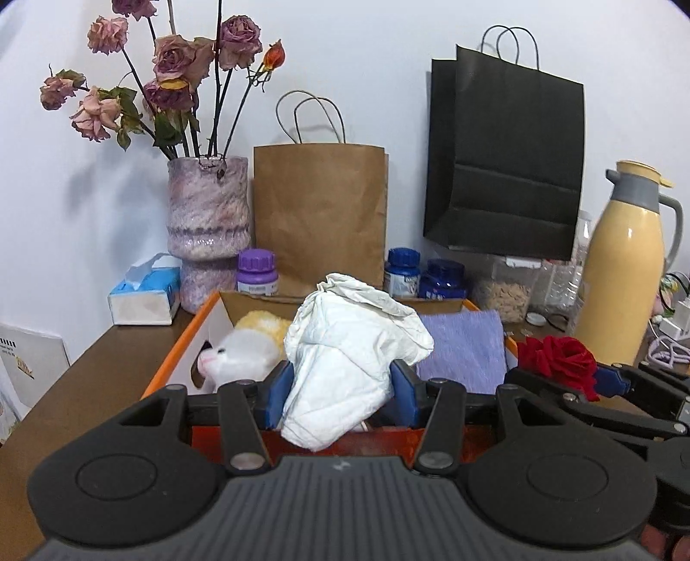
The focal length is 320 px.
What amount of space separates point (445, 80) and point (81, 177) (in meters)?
0.706

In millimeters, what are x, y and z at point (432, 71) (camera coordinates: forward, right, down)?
(436, 150, -362)

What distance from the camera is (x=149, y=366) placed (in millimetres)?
325

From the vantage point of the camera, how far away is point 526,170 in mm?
418

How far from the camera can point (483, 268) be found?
0.498 m

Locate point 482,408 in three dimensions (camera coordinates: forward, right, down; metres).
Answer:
(0.092, 0.045, 0.039)

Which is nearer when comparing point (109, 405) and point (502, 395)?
point (502, 395)

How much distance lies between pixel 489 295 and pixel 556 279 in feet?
0.847

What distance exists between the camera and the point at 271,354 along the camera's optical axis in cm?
23.2

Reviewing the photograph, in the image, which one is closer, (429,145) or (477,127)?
(477,127)

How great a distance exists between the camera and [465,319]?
332 millimetres

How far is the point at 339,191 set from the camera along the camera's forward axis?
0.452 metres

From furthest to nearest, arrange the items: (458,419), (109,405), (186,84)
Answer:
(186,84) → (109,405) → (458,419)

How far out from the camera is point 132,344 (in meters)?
0.361

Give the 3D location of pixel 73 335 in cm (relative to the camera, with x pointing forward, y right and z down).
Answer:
(58.0, -66.2, 11.6)

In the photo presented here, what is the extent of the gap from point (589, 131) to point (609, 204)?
0.311 meters

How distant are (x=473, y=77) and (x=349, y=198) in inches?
10.72

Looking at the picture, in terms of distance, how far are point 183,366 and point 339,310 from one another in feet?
0.553

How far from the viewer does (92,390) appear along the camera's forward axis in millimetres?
262

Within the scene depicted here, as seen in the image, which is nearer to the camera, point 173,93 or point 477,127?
point 173,93

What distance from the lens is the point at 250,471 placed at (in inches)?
2.20

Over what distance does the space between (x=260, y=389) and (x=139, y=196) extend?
0.564m

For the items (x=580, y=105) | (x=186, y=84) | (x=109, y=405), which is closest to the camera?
(x=109, y=405)
